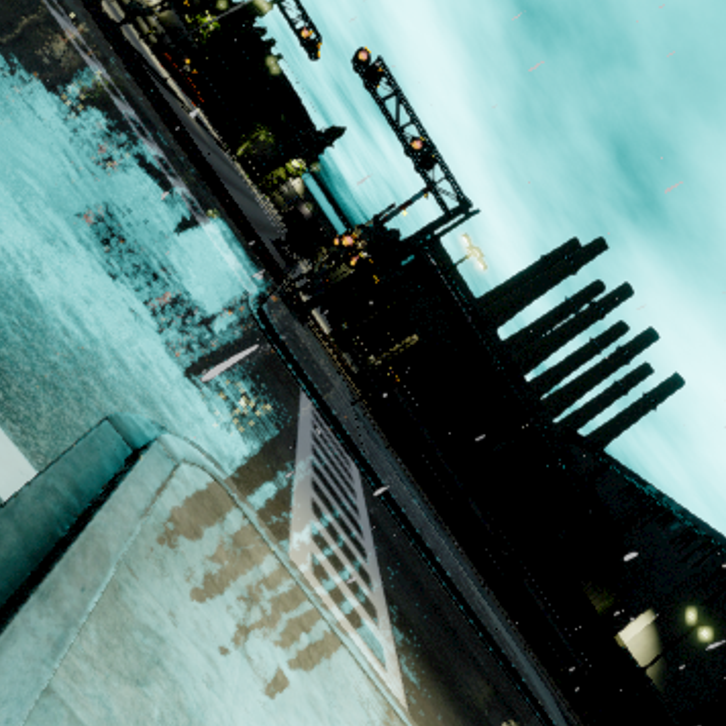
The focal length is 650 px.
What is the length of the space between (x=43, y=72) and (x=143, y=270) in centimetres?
540

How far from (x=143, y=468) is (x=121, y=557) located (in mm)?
1212

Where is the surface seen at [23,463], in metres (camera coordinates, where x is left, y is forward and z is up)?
(2.23, 5.00, -0.64)

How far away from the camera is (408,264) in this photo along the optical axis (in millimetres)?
51308

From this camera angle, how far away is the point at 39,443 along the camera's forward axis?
5331 mm

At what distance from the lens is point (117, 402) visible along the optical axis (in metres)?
7.01

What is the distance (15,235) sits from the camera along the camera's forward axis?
23.8ft

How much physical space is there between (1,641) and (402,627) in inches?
385

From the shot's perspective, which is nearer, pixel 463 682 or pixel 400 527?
pixel 463 682

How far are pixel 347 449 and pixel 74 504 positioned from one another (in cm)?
1425

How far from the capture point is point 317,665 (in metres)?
6.73

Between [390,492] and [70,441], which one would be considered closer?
[70,441]

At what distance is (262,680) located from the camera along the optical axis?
5.54 m

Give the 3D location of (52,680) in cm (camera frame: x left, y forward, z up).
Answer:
(142, 360, -148)

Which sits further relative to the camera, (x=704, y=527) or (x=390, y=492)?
(x=704, y=527)

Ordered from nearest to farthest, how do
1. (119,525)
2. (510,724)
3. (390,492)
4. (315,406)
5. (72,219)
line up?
1. (119,525)
2. (72,219)
3. (510,724)
4. (315,406)
5. (390,492)

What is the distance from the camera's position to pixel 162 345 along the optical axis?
31.2 ft

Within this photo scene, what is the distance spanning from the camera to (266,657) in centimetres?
584

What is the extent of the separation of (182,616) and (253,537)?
2.26 metres

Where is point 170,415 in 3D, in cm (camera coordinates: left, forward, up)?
(213, 815, -54)

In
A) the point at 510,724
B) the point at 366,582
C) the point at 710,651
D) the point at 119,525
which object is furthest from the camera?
the point at 710,651

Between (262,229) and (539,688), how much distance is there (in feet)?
117

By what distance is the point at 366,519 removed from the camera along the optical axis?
51.1 feet
